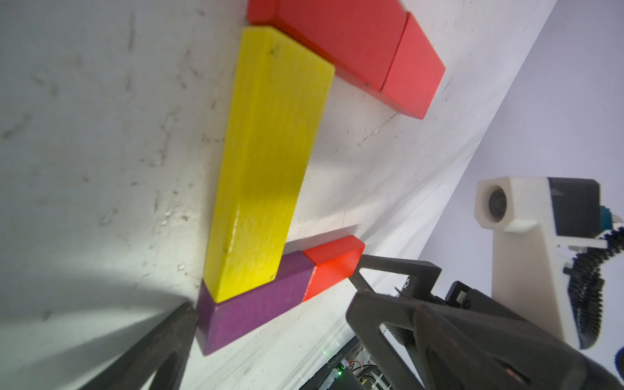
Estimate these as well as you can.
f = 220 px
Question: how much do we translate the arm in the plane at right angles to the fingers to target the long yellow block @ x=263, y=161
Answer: 0.6 in to the left; 2.5 in up.

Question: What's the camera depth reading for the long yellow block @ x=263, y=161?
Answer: 2.9 in.

